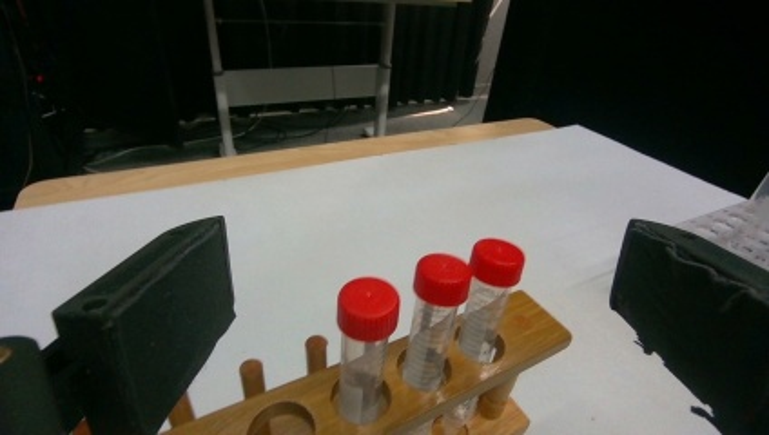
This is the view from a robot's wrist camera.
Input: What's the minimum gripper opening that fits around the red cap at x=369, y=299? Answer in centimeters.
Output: Roughly 1.9 centimeters.
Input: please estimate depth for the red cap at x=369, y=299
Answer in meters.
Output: Roughly 0.127 meters.
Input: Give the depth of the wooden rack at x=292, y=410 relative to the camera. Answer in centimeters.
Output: Roughly 14.8 centimeters.
